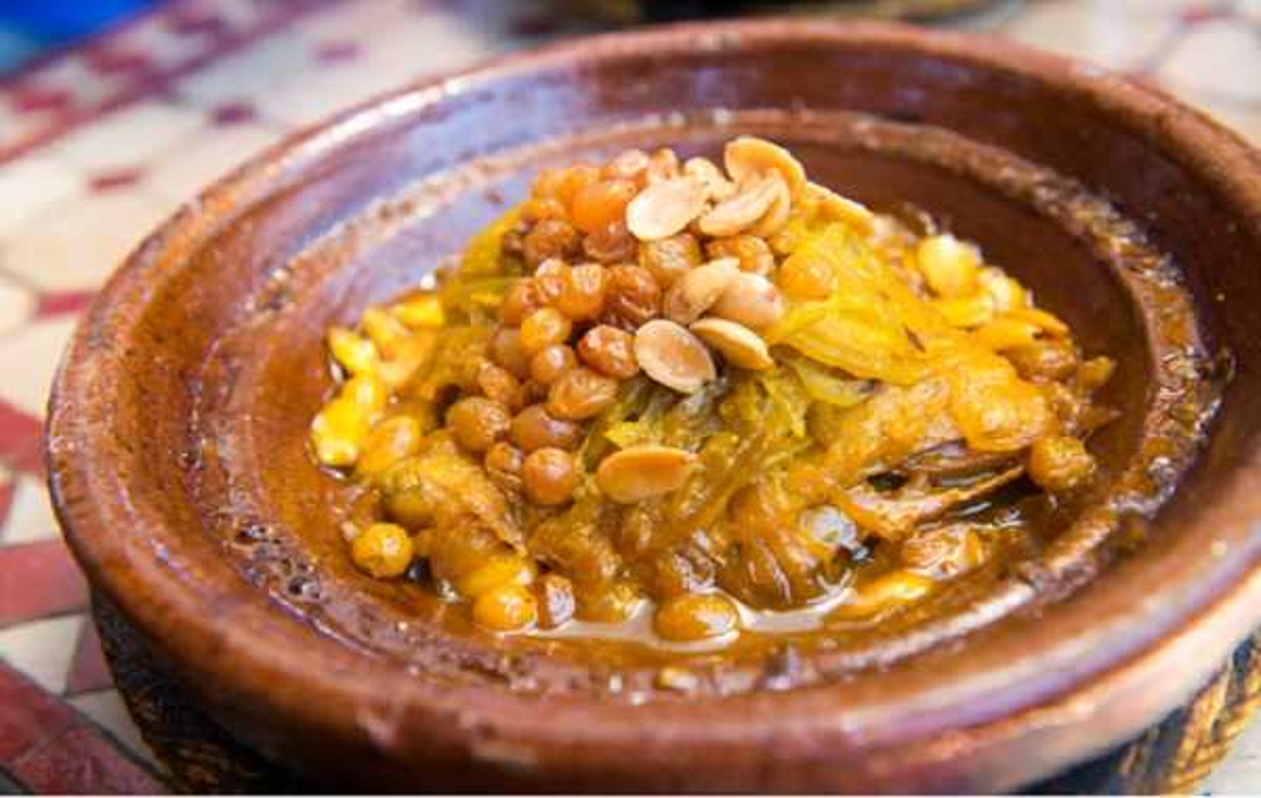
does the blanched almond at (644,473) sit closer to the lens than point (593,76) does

Yes.

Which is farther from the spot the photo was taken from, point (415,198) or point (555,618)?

Point (415,198).

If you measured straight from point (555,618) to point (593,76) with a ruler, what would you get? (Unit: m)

About 0.184 metres.

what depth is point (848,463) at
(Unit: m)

About 0.414 metres.

